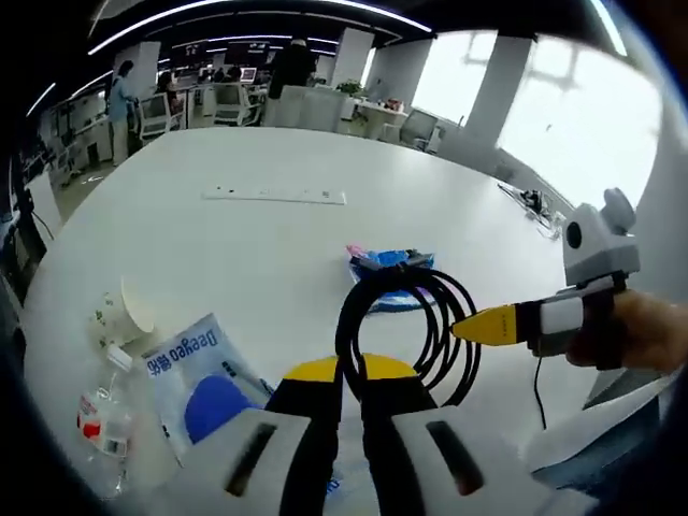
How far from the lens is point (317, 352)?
0.22 meters

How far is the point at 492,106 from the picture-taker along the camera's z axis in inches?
74.84

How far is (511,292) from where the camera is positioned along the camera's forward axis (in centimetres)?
37.4

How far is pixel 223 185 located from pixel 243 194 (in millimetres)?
66

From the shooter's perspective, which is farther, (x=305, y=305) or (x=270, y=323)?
(x=305, y=305)

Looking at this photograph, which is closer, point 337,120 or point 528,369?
point 528,369

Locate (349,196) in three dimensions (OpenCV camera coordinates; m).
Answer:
(-0.004, -0.128, 0.480)

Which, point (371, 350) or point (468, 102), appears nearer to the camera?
point (371, 350)

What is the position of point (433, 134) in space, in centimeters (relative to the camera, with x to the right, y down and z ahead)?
(107.3, -157.6, 253.1)

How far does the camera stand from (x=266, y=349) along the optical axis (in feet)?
0.69

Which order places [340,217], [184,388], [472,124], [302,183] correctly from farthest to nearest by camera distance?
[472,124] > [302,183] > [340,217] > [184,388]

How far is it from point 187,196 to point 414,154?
90.0 centimetres

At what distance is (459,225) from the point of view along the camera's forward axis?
20.35 inches

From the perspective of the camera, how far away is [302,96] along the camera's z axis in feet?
4.04

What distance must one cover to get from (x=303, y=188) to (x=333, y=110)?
1182mm

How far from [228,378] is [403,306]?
226 mm

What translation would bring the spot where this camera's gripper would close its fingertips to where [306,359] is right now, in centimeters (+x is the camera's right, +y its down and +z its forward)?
(-4.4, 5.7, 9.0)

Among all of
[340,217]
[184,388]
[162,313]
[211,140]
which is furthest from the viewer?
[211,140]

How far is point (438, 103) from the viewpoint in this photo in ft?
9.42

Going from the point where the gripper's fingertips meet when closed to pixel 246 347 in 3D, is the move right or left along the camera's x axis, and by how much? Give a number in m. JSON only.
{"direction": "left", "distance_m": 0.107}

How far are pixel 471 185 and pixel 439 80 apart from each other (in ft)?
11.08

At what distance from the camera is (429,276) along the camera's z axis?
0.17m

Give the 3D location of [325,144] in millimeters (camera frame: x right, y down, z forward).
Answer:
(-93, -390, 729)

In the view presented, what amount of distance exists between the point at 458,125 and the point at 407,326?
321.9cm

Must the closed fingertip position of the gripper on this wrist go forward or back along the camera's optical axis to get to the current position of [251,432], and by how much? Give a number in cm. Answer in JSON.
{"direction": "back", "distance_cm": 7.8}

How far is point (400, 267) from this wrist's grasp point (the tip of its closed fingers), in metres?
0.07

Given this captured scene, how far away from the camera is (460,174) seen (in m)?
0.91
